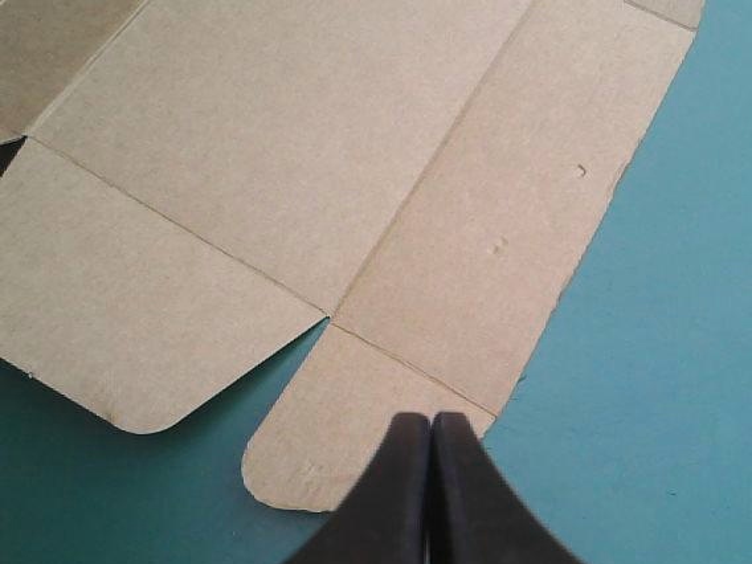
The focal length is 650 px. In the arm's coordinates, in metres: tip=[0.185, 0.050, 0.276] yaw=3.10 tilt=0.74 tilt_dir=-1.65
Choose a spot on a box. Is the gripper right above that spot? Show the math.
Box: pixel (332, 199)
Where the gripper would land: (408, 508)
Offset right in the picture ≈ -0.043 m
Offset up in the picture ≈ 0.154 m
Picture right, in the arm's axes = (cos(yaw), sin(yaw)) = (cos(3.10), sin(3.10)) = (-0.999, 0.042)
Picture up, in the arm's axes = (-sin(yaw), cos(yaw)) = (-0.042, -0.999)
Move = offset right × picture right + offset up × picture up = -0.043 × (-0.999, 0.042) + 0.154 × (-0.042, -0.999) = (0.036, -0.156) m
New position = tip + move = (0.185, 0.050) + (0.036, -0.156) = (0.221, -0.106) m
Distance to move = √(0.036² + (-0.156)²) = 0.160 m
Lined up (within 0.02 m)? 0.160 ≥ 0.02, so no
